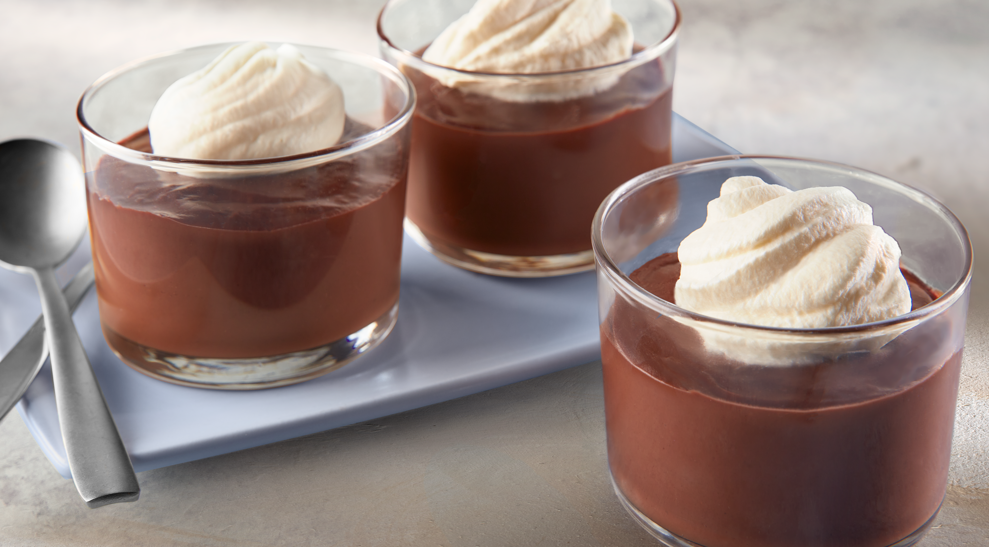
<question>Which is closest to the camera between the glass rim seen at (724, 324) and the thick glass base seen at (251, 365)?</question>
<answer>the glass rim</answer>
<question>I'd like to know the width of the spoon handle seen at (84, 407). No need to be exact.</question>
<answer>approx. 12 millimetres</answer>
<question>Grasp planning: width of the glass dessert cup seen at (246, 233)? No need to be exact.</question>
<answer>approx. 80 millimetres</answer>
<question>Could you work out the distance between the thick glass base seen at (251, 365) and the swirled whipped cream peak seen at (791, 260)? No need to be exact.</question>
<answer>approx. 146 millimetres</answer>
<question>What does the glass rim seen at (724, 324) measure lengthwise? No need to be exact.</question>
<answer>approx. 84 millimetres</answer>
<question>I'm wondering how far the spoon handle seen at (84, 407) is from the glass dessert cup seen at (246, 233). No need to be exact.</question>
<answer>approx. 60 millimetres</answer>
<question>Depth reading at the swirled whipped cream peak seen at (791, 260)? No need to be exact.</question>
<answer>approx. 310 millimetres</answer>
